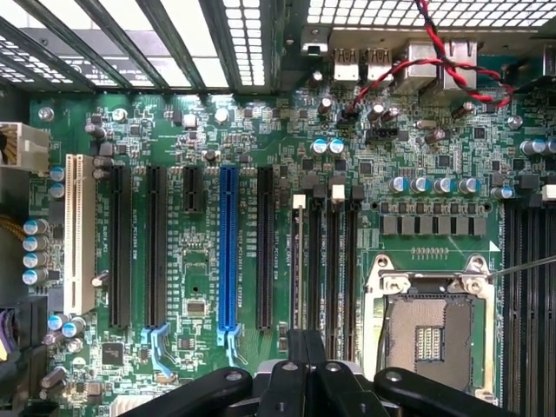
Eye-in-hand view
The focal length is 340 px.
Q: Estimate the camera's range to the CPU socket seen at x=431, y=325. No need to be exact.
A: approximately 20 centimetres
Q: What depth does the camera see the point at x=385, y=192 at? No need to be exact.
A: approximately 20 centimetres
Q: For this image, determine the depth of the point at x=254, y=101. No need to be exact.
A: approximately 20 centimetres
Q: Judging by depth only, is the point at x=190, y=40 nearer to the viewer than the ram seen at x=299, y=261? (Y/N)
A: Y
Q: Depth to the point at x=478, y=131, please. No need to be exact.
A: approximately 20 centimetres
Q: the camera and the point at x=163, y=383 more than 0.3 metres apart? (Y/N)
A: N
